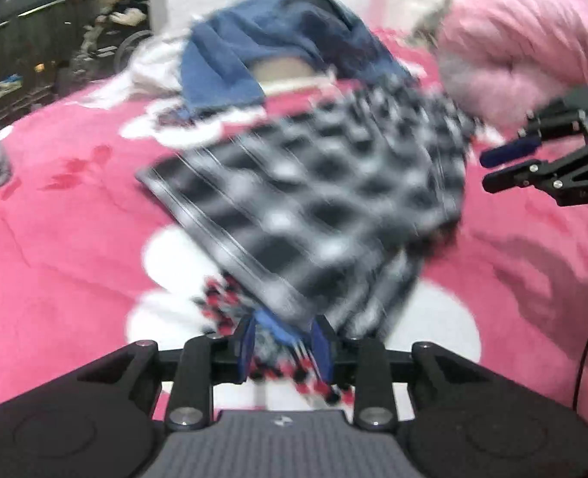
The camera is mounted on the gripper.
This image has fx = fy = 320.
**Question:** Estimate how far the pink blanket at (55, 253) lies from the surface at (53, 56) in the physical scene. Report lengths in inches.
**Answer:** 131.3 in

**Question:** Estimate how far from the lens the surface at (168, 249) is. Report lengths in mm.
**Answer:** 264 mm

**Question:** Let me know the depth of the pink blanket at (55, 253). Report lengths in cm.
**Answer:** 25.5 cm

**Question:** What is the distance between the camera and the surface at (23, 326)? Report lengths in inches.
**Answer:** 7.6 in

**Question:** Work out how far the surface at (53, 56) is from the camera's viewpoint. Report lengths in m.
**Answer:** 2.112 m

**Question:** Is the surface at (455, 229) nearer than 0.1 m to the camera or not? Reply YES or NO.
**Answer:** NO

